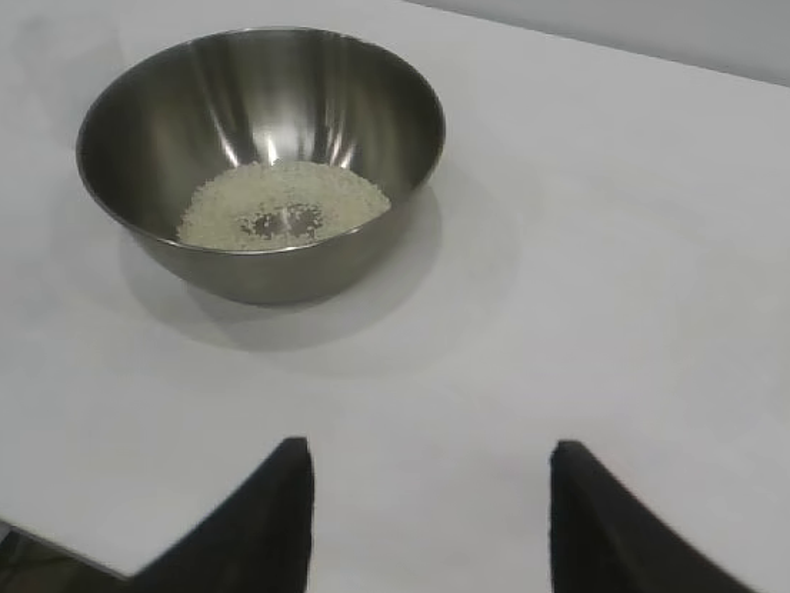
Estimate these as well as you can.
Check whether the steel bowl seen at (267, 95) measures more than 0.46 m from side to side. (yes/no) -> No.
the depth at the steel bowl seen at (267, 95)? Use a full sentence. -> The estimated depth of the steel bowl seen at (267, 95) from the camera is 535 mm.
